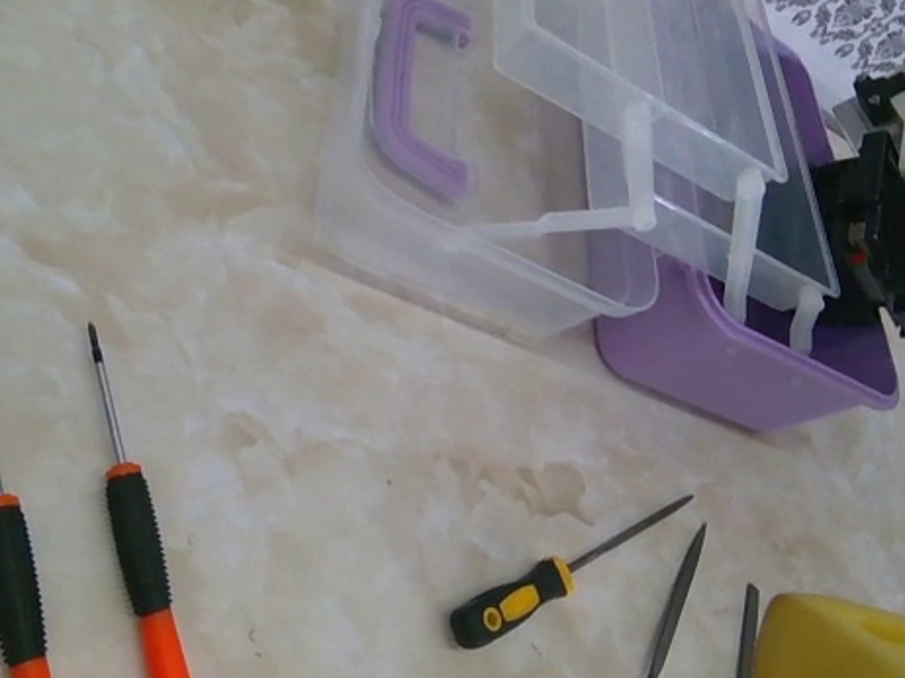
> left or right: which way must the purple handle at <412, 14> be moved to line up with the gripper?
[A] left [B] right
[A] left
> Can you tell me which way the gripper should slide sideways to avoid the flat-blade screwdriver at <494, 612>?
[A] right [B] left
[B] left
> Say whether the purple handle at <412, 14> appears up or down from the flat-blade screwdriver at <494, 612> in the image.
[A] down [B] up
[B] up
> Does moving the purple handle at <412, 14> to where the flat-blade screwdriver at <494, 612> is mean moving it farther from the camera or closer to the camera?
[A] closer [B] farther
[A] closer
